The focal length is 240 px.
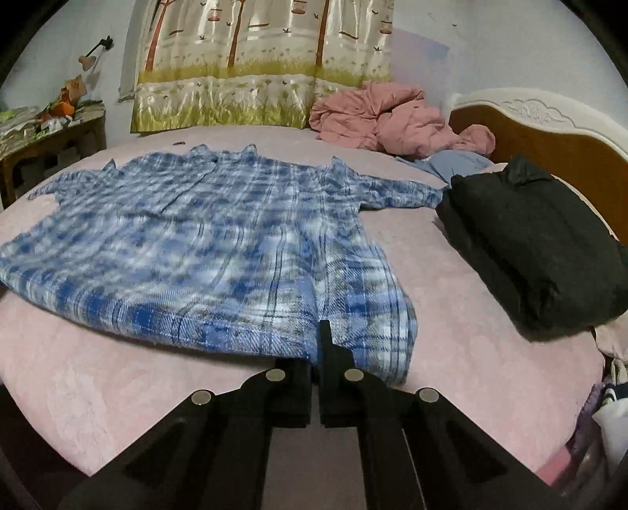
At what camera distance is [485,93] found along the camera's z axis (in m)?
0.779

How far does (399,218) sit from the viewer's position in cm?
35.2

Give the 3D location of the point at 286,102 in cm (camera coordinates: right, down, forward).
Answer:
(-15.1, -89.6, 110.5)

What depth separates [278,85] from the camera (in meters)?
1.038

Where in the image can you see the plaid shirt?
[204,235]

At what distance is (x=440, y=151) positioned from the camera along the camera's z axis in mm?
740

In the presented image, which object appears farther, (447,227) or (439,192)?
(439,192)

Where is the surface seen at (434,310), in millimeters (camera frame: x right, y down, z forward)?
(107, 40, 192)

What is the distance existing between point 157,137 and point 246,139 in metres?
0.602

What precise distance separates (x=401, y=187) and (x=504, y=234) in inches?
11.38

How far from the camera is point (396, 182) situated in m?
0.479

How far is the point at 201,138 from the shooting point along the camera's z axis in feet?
2.732

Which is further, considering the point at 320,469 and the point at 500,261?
the point at 500,261

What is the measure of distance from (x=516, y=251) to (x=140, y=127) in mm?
1710

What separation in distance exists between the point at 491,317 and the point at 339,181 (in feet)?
1.110

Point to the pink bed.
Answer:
(118, 392)

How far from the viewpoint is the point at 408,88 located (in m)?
0.810

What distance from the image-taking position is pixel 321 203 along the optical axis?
0.344 meters
